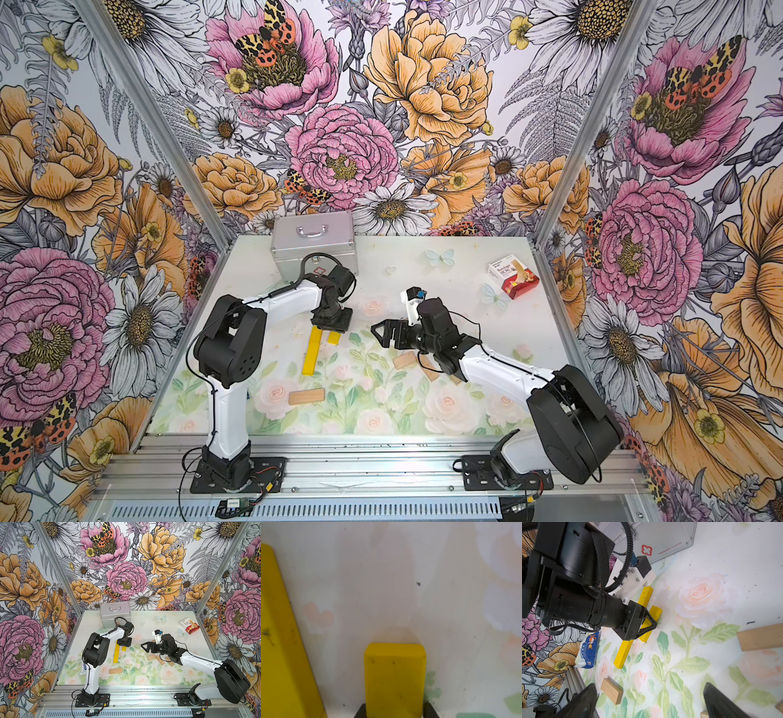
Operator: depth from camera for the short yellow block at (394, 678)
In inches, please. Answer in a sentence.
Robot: The short yellow block at (394, 678) sits about 3.0 inches away.
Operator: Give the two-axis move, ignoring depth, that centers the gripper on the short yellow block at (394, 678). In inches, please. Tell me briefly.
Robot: 0.1 inches left and 1.3 inches up.
